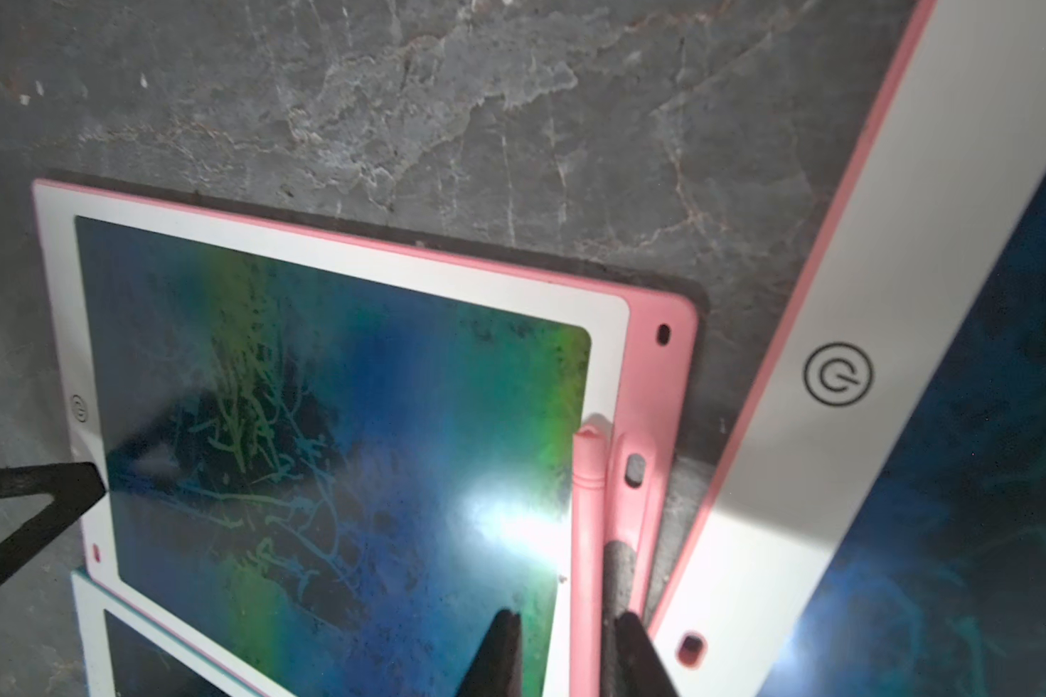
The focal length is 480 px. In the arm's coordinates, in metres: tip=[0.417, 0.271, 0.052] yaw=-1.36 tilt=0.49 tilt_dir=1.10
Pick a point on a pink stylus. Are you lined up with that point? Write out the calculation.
Pink stylus: at (589, 439)
Going straight down, the gripper lands at: (631, 541)
Gap right in the picture ~ -0.011 m
Gap up in the picture ~ 0.027 m
Picture right, in the arm's axes = (cos(yaw), sin(yaw)) = (cos(-1.36), sin(-1.36)) = (0.209, -0.978)
Picture up, in the arm's axes = (-sin(yaw), cos(yaw)) = (0.978, 0.209)
Move = gap right * picture right + gap up * picture up = -0.011 * (0.209, -0.978) + 0.027 * (0.978, 0.209) = (0.024, 0.016) m
Target = tip + move = (0.417, 0.271) + (0.024, 0.016) = (0.441, 0.287) m
Distance to move = sqrt(0.024**2 + 0.016**2) = 0.029 m
Lined up (within 0.02 m)? 0.029 >= 0.02, so no
